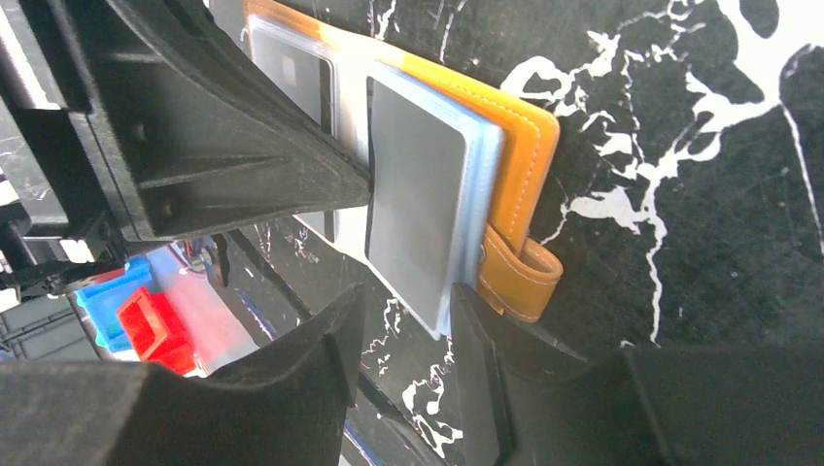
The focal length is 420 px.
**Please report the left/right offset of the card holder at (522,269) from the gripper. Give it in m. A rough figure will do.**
0.03 right

